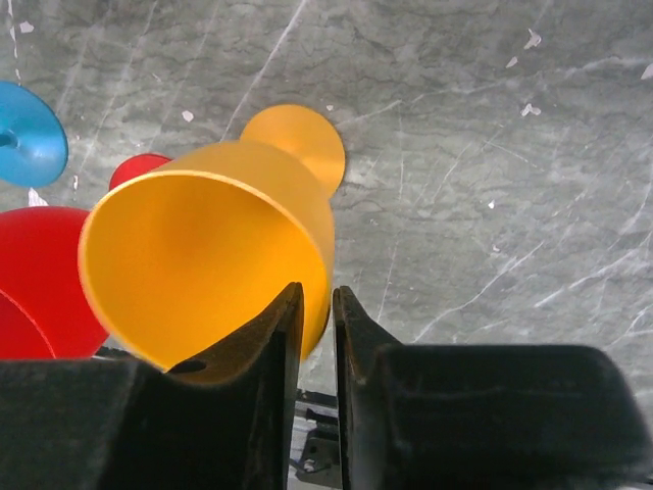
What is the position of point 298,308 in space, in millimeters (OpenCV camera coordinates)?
(-12, 22, 131)

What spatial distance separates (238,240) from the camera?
19.2 centimetres

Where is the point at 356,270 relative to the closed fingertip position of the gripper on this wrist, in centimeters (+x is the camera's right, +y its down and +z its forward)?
(2.1, 0.5, 16.9)

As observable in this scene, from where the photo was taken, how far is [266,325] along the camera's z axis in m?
0.10

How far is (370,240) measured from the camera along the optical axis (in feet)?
1.01

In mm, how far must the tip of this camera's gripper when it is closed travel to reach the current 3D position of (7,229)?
133

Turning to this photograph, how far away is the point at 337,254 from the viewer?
31.4 cm

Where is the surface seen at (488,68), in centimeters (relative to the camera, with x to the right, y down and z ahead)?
(9.8, -11.0, 25.3)

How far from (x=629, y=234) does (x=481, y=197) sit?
116mm

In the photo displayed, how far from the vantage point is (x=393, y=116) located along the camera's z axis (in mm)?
268

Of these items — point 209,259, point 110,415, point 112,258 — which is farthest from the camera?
point 209,259

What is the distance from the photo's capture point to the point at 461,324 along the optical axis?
33.5 cm

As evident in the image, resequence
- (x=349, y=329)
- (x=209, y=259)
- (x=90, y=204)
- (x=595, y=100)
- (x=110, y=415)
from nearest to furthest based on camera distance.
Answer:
1. (x=110, y=415)
2. (x=349, y=329)
3. (x=209, y=259)
4. (x=595, y=100)
5. (x=90, y=204)

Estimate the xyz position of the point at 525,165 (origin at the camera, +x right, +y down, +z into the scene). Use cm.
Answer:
(13.3, -5.3, 27.7)

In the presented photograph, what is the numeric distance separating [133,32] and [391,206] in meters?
0.21

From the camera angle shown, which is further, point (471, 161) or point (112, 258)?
point (471, 161)

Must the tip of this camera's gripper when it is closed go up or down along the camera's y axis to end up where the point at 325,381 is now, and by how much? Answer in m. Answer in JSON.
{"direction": "down", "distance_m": 0.112}

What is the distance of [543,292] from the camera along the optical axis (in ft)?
1.04

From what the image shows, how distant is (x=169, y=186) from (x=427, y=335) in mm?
255

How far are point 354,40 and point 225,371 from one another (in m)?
0.23

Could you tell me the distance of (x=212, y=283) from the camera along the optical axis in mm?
176

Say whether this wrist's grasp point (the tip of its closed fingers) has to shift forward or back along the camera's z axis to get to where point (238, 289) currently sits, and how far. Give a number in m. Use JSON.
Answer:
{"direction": "forward", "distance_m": 0.031}

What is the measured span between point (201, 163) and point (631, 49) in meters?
0.27

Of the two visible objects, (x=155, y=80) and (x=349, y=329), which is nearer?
(x=349, y=329)

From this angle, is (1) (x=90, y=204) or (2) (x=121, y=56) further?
(1) (x=90, y=204)

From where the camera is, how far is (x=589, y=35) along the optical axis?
0.24 m

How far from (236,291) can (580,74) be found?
0.813 feet
